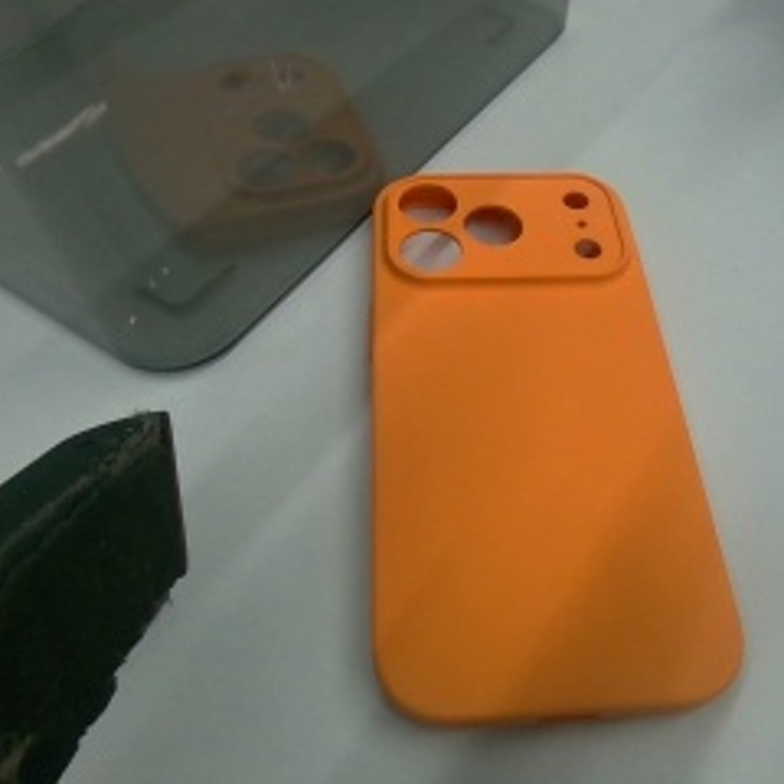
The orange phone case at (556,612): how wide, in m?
0.073 m

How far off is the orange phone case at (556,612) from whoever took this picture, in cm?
14.4 cm

